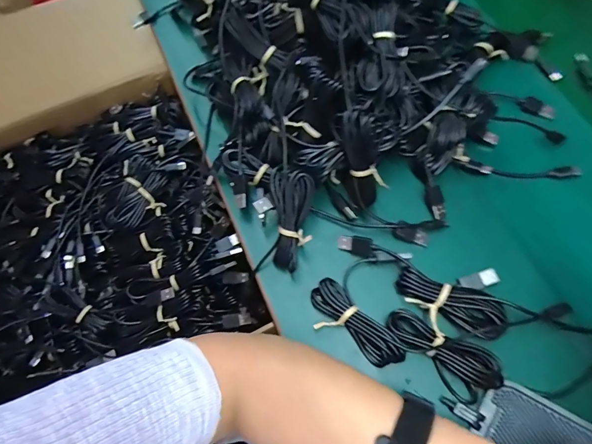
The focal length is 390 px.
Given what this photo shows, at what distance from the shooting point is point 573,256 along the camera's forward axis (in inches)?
15.04

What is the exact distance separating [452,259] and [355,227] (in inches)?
4.54

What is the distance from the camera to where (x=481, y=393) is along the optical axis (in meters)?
0.302

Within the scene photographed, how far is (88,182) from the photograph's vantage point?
1.612 feet

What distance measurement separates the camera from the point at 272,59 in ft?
1.249

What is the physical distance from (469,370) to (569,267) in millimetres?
171

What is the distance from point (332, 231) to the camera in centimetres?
35.9

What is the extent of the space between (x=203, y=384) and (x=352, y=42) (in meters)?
0.298

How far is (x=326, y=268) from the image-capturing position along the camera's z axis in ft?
1.170

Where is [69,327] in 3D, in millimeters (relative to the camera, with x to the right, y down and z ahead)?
(-246, 115, 413)

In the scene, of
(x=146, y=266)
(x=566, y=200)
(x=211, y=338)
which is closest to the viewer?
(x=211, y=338)

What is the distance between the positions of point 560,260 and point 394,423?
0.257 metres

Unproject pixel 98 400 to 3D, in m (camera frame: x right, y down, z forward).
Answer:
(-0.113, 0.102, 0.217)

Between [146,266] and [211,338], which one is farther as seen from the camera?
[146,266]

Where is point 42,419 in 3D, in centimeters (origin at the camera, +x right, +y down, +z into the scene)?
(-13.2, 10.3, 19.7)

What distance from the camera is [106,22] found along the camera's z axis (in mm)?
707

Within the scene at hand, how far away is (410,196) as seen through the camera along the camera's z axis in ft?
1.197

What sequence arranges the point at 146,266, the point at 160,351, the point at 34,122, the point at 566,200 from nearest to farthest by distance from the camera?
the point at 160,351 → the point at 566,200 → the point at 146,266 → the point at 34,122

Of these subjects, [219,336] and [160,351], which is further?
[219,336]

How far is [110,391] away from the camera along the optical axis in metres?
0.224

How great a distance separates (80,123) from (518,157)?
541 mm

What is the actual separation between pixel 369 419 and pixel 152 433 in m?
0.134

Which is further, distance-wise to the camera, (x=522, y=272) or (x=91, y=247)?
(x=91, y=247)
